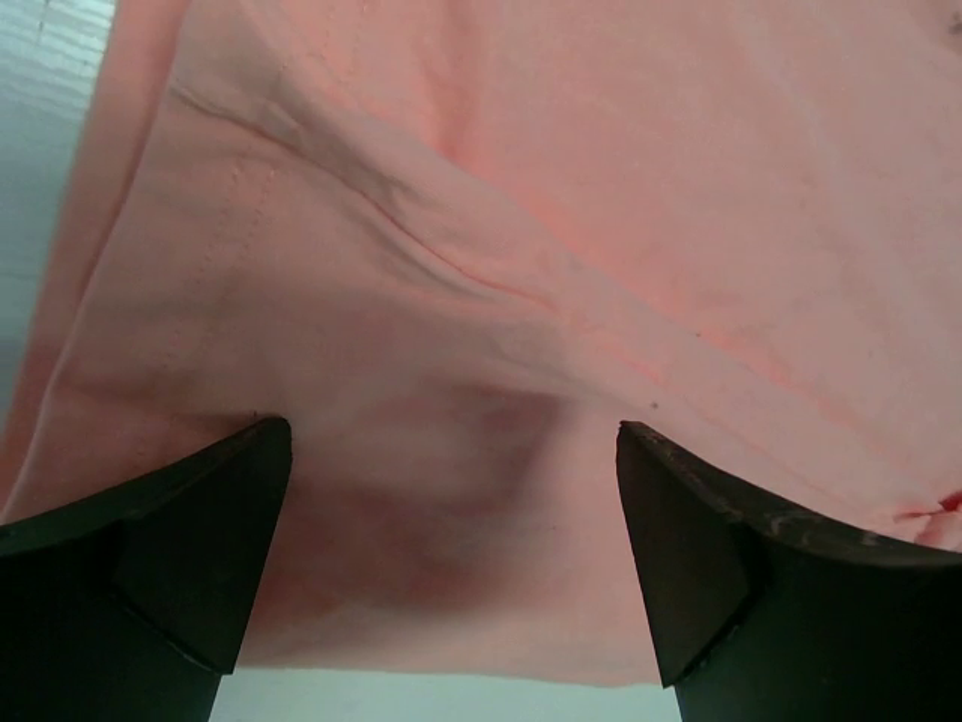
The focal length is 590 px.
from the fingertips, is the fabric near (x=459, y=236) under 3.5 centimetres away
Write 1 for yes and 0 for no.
0

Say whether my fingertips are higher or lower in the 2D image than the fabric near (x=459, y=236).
lower

